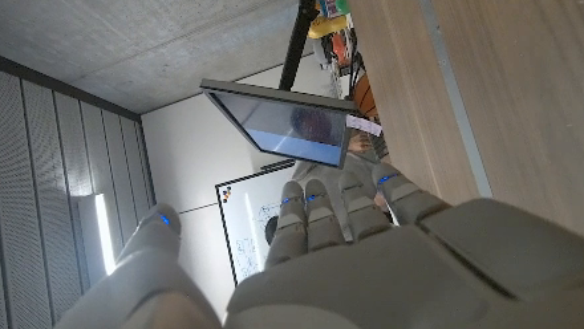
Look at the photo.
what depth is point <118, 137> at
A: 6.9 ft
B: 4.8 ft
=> A
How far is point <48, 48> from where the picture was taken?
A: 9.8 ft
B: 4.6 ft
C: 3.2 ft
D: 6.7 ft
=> B
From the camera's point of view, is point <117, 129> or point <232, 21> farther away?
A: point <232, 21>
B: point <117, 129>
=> B
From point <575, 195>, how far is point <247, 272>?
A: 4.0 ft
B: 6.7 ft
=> B
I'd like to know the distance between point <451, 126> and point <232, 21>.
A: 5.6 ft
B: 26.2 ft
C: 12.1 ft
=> A
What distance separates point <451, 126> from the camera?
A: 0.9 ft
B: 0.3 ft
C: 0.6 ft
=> A
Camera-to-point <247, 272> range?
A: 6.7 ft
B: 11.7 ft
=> A
